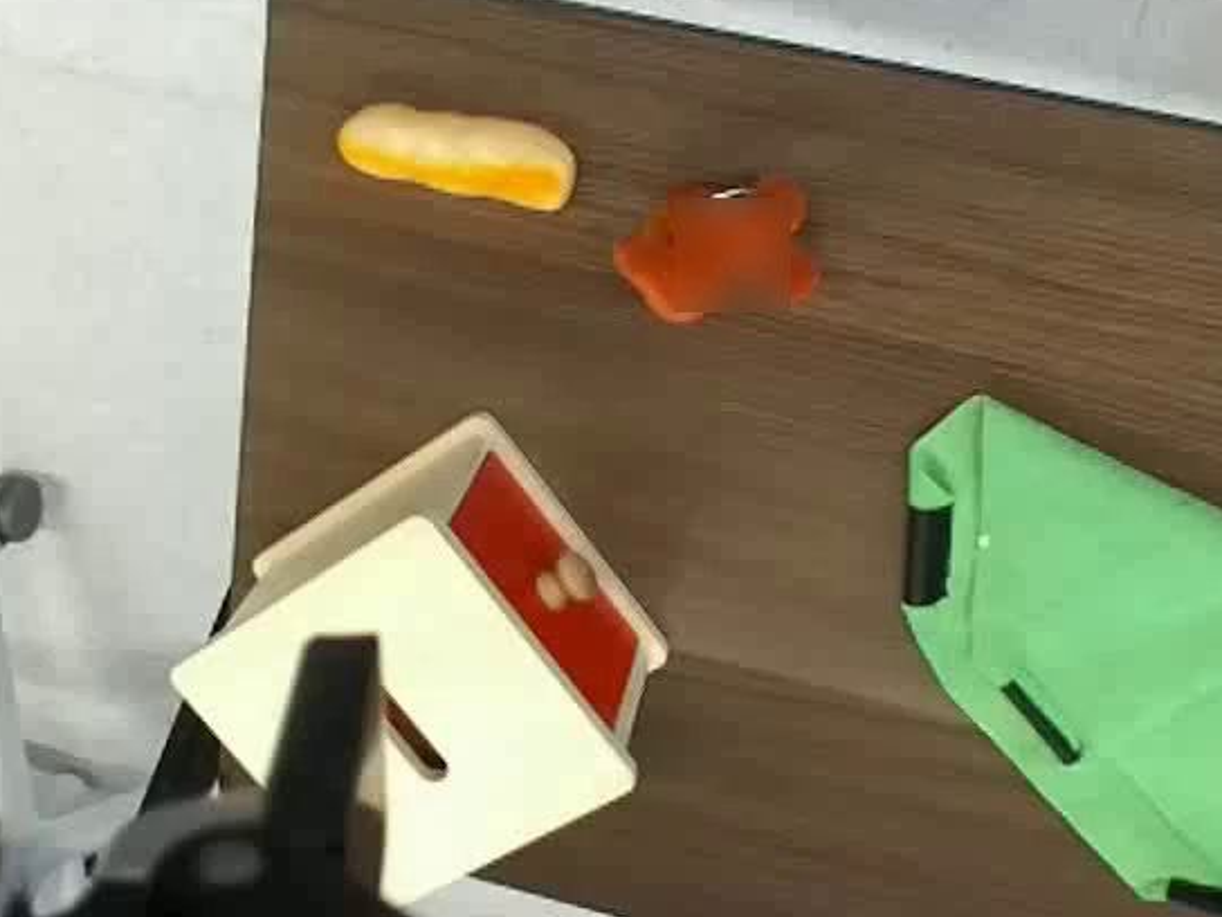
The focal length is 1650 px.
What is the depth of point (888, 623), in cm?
75.1
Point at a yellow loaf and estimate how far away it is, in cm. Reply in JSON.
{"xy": [463, 153], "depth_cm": 68.1}
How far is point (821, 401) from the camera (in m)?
0.713
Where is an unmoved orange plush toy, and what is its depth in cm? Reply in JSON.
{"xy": [713, 255], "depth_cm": 62.9}
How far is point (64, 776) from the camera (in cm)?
191.7
